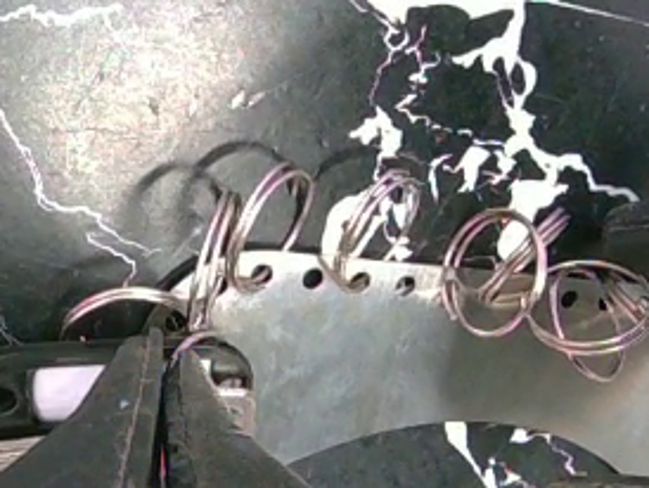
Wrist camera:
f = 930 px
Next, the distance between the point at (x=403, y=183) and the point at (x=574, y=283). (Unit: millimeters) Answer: 47 millimeters
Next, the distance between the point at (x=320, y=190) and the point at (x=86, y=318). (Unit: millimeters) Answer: 47 millimeters
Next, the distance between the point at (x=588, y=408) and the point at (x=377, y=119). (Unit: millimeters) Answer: 88 millimeters
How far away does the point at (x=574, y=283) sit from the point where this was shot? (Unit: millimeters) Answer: 199 millimeters
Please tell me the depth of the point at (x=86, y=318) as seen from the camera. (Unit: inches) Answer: 6.1 inches
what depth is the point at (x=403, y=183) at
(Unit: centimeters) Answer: 17.6 centimeters
